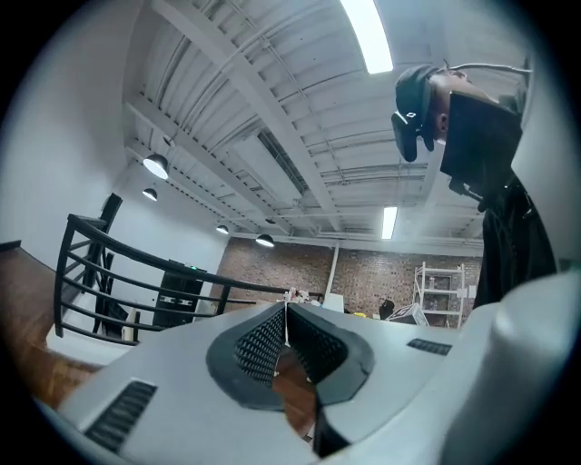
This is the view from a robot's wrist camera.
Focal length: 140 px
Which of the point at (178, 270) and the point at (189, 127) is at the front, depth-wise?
The point at (178, 270), it seems.

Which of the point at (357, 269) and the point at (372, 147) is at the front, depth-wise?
The point at (372, 147), it seems.

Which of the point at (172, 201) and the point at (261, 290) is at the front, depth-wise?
The point at (261, 290), it seems.

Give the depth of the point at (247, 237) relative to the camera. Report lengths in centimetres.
Somewhere near 671 cm.

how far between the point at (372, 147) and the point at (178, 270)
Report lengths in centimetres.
I get 262 cm.

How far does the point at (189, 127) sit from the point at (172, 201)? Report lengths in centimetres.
Roughly 388 cm.

